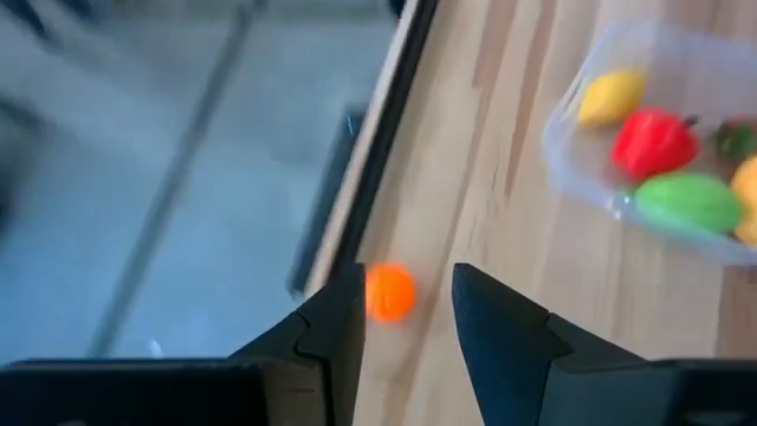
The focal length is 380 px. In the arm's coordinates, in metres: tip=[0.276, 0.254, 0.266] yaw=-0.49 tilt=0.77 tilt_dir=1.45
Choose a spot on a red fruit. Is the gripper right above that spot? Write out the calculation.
Red fruit: pixel (655, 148)
Where the gripper would land: (492, 335)
Error right in the image ≈ 0.151 m
Error up in the image ≈ 0.143 m
Image right, in the arm's axes = (cos(yaw), sin(yaw)) = (cos(-0.49), sin(-0.49)) = (0.882, -0.471)
Image up, in the arm's axes = (-sin(yaw), cos(yaw)) = (0.471, 0.882)
Move = error right · image right + error up · image up = 0.151 · (0.882, -0.471) + 0.143 · (0.471, 0.882) = (0.201, 0.055) m
New position = tip + move = (0.276, 0.254) + (0.201, 0.055) = (0.477, 0.309) m
Length of the move = √(0.201² + 0.055²) = 0.208 m
Lined up (within 0.02 m)? 0.208 ≥ 0.02, so no
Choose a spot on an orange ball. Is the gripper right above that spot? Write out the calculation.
Orange ball: pixel (390, 285)
Where the gripper would land: (492, 335)
Error right in the image ≈ -0.091 m
Error up in the image ≈ 0.048 m
Image right, in the arm's axes = (cos(yaw), sin(yaw)) = (cos(-0.49), sin(-0.49)) = (0.882, -0.471)
Image up, in the arm's axes = (-sin(yaw), cos(yaw)) = (0.471, 0.882)
Move = error right · image right + error up · image up = -0.091 · (0.882, -0.471) + 0.048 · (0.471, 0.882) = (-0.058, 0.085) m
New position = tip + move = (0.276, 0.254) + (-0.058, 0.085) = (0.218, 0.339) m
Length of the move = √((-0.058)² + 0.085²) = 0.103 m
Lined up (within 0.02 m)? 0.103 ≥ 0.02, so no
